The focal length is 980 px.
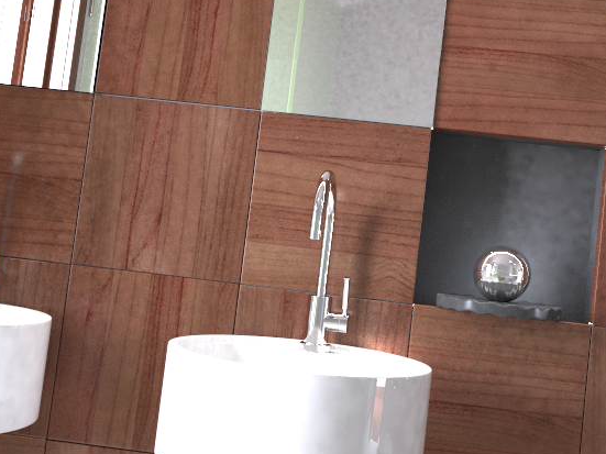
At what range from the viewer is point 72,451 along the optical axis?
5.99 feet

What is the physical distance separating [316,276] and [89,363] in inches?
17.4

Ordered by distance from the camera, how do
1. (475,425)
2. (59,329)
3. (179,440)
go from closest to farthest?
(179,440), (475,425), (59,329)

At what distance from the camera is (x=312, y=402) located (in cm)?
135

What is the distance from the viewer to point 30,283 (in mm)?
1844

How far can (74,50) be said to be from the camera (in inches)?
72.5

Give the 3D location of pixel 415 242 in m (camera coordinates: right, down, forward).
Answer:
(0.20, 0.03, 1.75)

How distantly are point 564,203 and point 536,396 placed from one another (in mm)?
369

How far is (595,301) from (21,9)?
1188 millimetres

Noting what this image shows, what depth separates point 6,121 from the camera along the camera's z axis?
1859mm

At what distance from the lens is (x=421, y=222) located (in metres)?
1.75

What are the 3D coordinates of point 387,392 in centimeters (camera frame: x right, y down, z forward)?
(12, 23, 140)

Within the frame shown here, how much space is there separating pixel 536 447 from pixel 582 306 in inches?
11.2

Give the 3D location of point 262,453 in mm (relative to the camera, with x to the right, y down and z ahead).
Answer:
(-54, 307, 1358)

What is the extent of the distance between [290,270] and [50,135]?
0.52 meters

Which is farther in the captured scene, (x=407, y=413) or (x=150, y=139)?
(x=150, y=139)

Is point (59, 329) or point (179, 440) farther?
point (59, 329)

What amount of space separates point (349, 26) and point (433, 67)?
0.57 feet

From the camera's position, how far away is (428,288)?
1.86m

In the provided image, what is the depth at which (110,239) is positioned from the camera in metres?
1.83

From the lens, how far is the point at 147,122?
5.98 feet

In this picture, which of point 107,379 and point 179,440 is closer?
point 179,440

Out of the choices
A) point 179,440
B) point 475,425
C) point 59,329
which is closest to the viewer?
point 179,440
